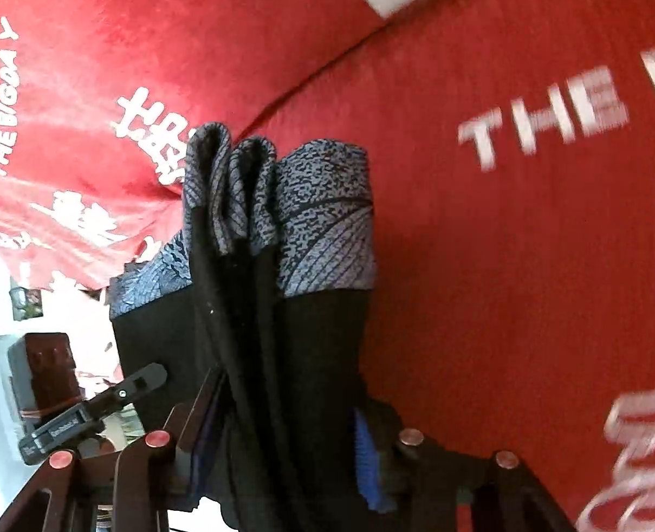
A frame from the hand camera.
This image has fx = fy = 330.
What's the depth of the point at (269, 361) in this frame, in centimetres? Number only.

9.8

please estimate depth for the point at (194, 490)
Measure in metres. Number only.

0.061

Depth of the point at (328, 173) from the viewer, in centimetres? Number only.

10.7

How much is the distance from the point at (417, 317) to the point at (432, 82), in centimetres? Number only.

13.4

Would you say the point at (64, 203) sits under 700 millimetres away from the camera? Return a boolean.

true

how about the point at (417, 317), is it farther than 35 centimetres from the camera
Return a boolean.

false

